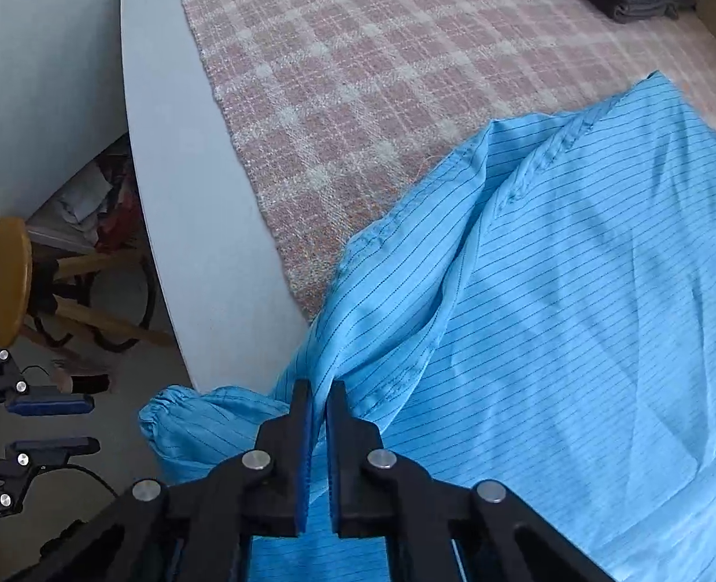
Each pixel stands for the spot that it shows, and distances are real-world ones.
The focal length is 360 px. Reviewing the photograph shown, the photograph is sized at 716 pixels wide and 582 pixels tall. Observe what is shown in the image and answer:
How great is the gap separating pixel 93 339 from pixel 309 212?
1.148 m

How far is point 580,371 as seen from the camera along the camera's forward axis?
0.465 feet

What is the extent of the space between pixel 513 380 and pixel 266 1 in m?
0.309

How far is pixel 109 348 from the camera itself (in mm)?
944

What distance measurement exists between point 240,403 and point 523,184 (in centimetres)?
16.5

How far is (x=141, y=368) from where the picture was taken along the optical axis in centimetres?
94.6

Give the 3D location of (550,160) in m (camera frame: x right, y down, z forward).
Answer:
(0.102, -0.067, 0.158)

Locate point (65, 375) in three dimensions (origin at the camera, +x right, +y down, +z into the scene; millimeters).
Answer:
(-988, 289, 888)

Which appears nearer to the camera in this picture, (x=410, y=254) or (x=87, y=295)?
(x=410, y=254)

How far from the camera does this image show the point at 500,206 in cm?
15.3

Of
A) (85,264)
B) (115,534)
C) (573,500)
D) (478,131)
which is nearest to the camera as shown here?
(115,534)

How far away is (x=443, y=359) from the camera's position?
0.144 meters

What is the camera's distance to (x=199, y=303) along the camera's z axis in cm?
17.3

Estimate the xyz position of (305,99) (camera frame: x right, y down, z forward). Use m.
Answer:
(-0.028, -0.114, 0.188)

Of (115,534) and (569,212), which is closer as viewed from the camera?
(115,534)

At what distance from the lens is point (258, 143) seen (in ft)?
0.609

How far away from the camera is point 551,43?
0.613ft

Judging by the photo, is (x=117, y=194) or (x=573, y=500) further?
(x=117, y=194)

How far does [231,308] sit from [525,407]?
148mm

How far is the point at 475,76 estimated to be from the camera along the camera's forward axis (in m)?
0.184

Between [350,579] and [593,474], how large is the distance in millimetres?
128

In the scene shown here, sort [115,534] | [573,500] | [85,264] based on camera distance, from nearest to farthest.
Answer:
[115,534] → [573,500] → [85,264]
